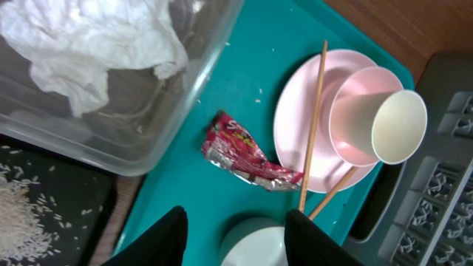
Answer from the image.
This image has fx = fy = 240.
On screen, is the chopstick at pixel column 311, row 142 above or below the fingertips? The chopstick at pixel column 311, row 142 appears above the fingertips in the picture.
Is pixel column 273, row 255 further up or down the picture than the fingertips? Pixel column 273, row 255 is further down in the picture.
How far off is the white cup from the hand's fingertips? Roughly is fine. The fingertips are 8 inches from the white cup.
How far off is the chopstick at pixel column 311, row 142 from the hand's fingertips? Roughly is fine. The fingertips are 8 inches from the chopstick at pixel column 311, row 142.
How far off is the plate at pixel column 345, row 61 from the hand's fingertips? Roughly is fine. The fingertips are 11 inches from the plate at pixel column 345, row 61.
